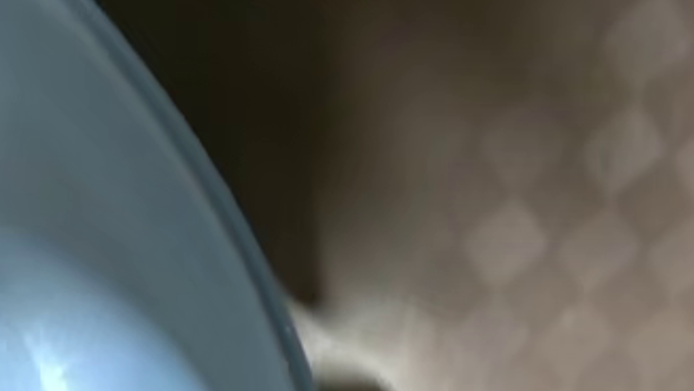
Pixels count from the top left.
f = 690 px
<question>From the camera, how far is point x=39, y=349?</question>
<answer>3.8in, roughly.</answer>
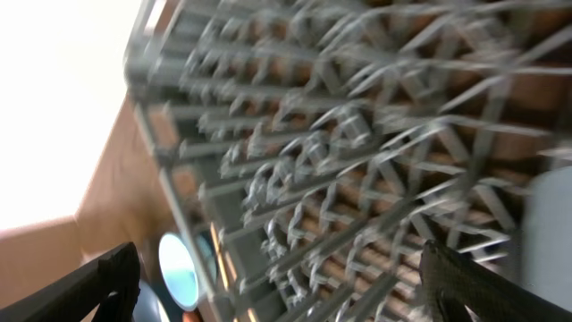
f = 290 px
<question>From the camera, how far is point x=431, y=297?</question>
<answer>3.3in, roughly.</answer>
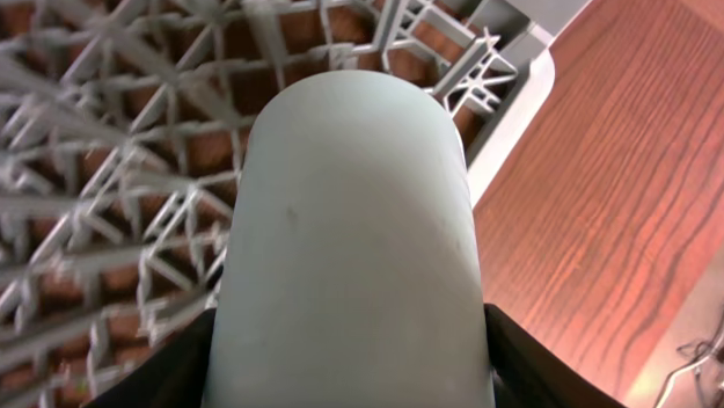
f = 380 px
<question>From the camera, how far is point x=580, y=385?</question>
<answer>2.5in, roughly.</answer>
